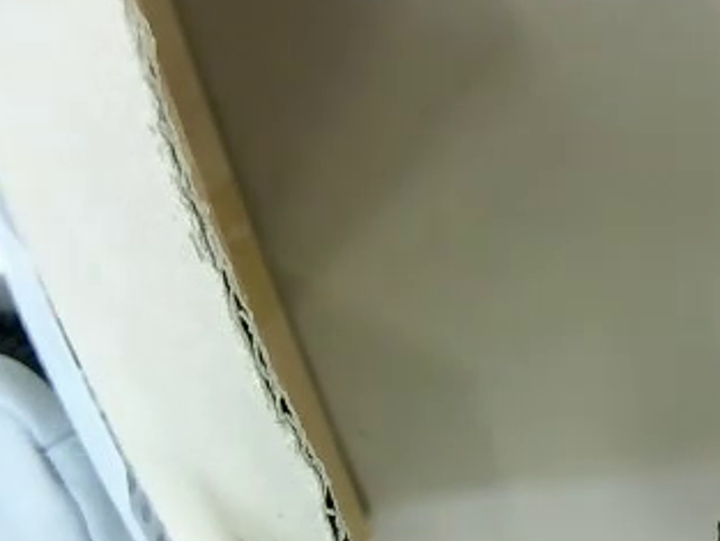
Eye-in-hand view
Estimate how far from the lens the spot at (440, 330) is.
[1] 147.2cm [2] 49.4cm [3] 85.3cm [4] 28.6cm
4
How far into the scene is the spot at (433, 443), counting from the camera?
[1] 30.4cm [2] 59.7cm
1
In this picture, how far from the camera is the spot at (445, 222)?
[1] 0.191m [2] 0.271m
2
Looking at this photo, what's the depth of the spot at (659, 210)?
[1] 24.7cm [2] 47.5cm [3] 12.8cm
1
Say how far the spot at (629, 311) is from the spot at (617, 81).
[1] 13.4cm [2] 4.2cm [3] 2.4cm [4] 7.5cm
4
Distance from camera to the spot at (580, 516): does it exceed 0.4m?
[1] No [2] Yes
1
